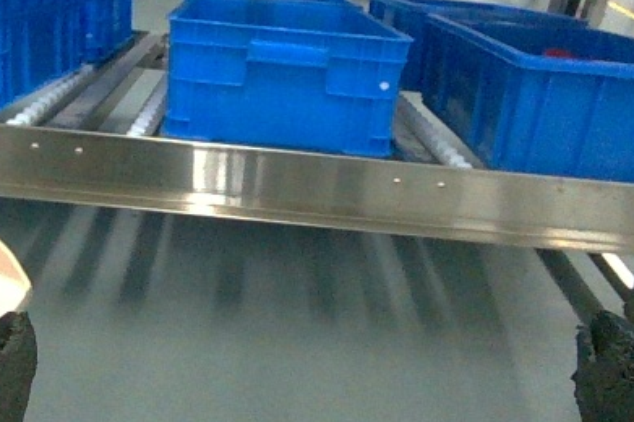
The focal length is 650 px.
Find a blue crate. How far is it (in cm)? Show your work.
Position in the image: (268, 72)
Endpoints: (169, 62), (395, 84)
Size in the image = √((395 - 169)² + (84 - 62)²) = 227 px
Real size ≈ 29.3 cm
Distance from the camera = focal length × real size / size in the image = 650 × 29.3 / 227 = 83.9 cm
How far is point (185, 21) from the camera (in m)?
0.819
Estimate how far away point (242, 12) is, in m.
1.226
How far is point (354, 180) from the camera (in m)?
0.843
